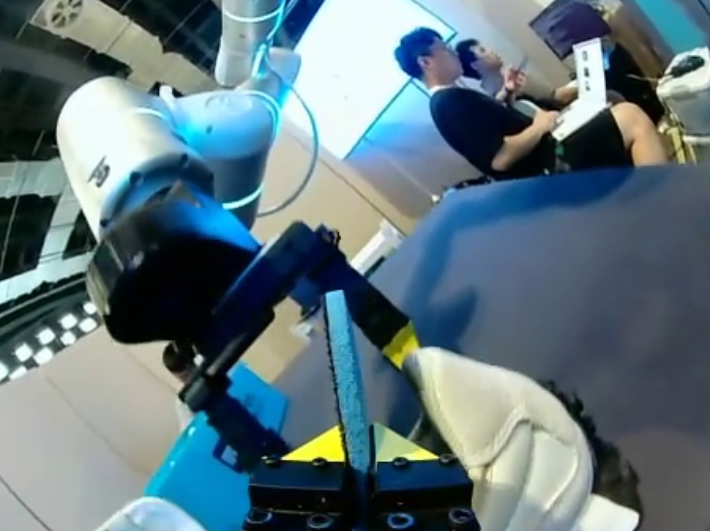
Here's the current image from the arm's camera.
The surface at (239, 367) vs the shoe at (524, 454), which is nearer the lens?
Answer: shoe at (524, 454)
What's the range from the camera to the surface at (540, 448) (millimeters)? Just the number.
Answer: 82
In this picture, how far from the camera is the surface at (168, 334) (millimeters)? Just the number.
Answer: 148
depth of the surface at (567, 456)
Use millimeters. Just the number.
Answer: 81
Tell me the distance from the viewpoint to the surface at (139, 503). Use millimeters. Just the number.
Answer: 101
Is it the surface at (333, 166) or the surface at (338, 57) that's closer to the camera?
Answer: surface at (338, 57)
